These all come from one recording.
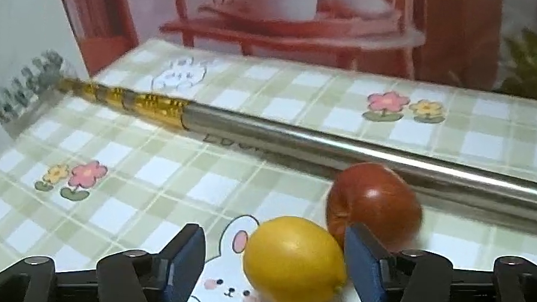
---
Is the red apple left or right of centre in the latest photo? right
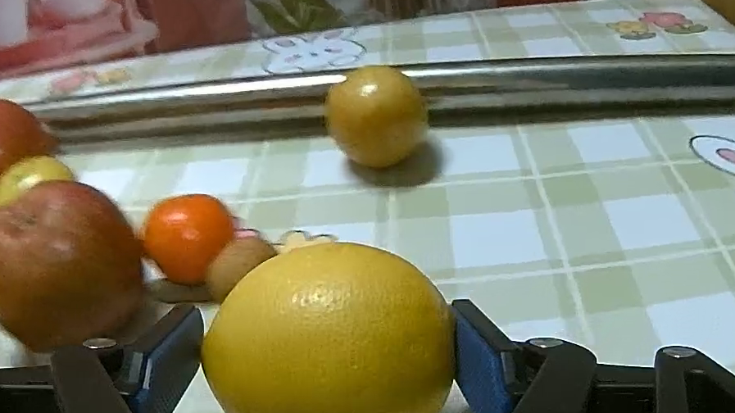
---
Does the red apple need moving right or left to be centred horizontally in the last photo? right
